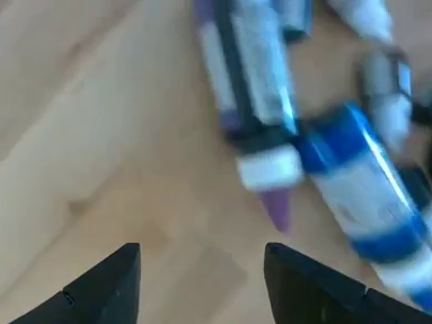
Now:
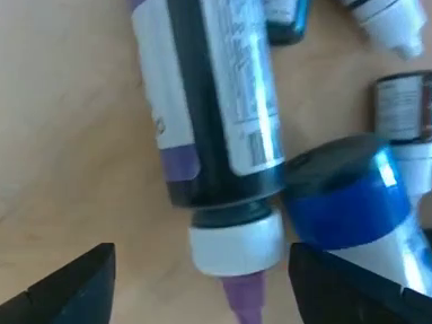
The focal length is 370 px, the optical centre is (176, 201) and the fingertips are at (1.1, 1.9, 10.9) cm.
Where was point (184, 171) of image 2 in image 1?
[231, 124]
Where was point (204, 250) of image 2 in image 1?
[248, 175]
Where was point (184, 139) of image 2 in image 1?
[230, 105]
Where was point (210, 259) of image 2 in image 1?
[252, 181]
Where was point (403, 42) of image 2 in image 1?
[376, 33]
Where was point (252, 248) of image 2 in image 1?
[278, 173]
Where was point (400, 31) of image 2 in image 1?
[374, 26]
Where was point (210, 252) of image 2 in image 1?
[251, 177]
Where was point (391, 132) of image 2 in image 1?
[374, 96]
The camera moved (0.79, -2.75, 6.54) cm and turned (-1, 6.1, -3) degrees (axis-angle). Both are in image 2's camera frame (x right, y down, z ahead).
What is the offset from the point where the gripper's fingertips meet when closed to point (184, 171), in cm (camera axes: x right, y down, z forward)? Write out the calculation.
Match in image 1: (231, 124)
Lens distortion: small
Without the rotation = (231, 124) rotated by (1, -6.1, 3) degrees = (195, 120)
Parallax in y = 120 - 171 = -51 px
Pixels from centre = 120 - 201 = -81 px
Depth = (focal length · move down - pixels from centre · move ahead) / parallax = (370 · (-2.75) - (-81) · 6.54) / (-51) = (-1017.5 - (-529.74)) / (-51) = -487.76 / (-51) = 9.6 cm
Right of the camera = (x - centre x) · depth / focal length = (184 - 176) · 9.6 / 370 = 0.2 cm
Down from the camera = (y - centre y) · depth / focal length = (171 - 201) · 9.6 / 370 = -0.8 cm
From the fingertips = (right, down, depth) - fingertips = (0.2, -0.8, 9.6) - (1.1, 1.9, 10.9) = (-0.9, -2.7, -1.3) cm
Would closing now pinch that exact spot? no
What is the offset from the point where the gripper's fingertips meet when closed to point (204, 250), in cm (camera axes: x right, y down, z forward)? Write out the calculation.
Match in image 1: (248, 175)
Lens distortion: small
Without the rotation = (248, 175) rotated by (1, -6.1, 3) degrees = (209, 172)
Parallax in y = 172 - 250 = -78 px
Pixels from centre = 172 - 201 = -29 px
Depth = (focal length · move down - pixels from centre · move ahead) / parallax = (370 · (-2.75) - (-29) · 6.54) / (-78) = (-1017.5 - (-189.66)) / (-78) = -827.84 / (-78) = 10.6 cm
Right of the camera = (x - centre x) · depth / focal length = (204 - 176) · 10.6 / 370 = 0.8 cm
Down from the camera = (y - centre y) · depth / focal length = (250 - 201) · 10.6 / 370 = 1.4 cm
From the fingertips = (right, down, depth) - fingertips = (0.8, 1.4, 10.6) - (1.1, 1.9, 10.9) = (-0.3, -0.5, -0.3) cm
Would closing now pinch that exact spot? yes
